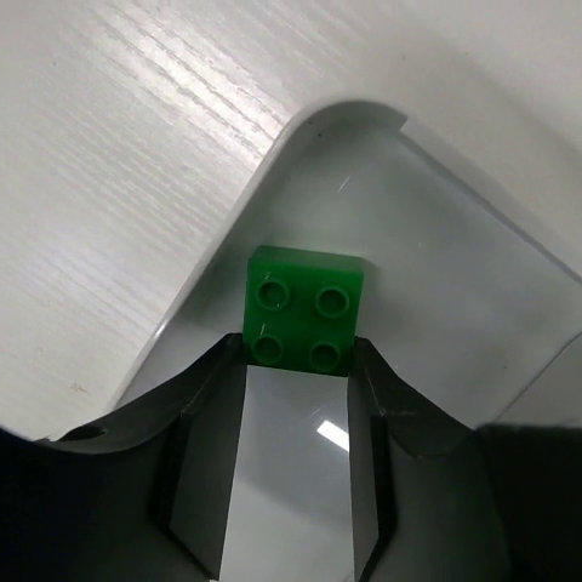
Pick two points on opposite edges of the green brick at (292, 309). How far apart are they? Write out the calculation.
True size ≈ 3.2 cm
Edge pixels: (245, 303), (357, 318)
Apparent size = sqrt((357 - 245)^2 + (318 - 303)^2) = 113 px
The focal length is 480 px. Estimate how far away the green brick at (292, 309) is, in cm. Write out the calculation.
Distance = focal length * true size / apparent size = 480 * 3.2 / 113 = 13.6 cm
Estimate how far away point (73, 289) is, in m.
0.156
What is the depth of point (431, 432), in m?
0.076
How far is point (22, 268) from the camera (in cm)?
15.5
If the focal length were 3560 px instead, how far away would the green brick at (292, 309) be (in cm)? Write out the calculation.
Distance = focal length * true size / apparent size = 3560 * 3.2 / 113 = 100.8 cm
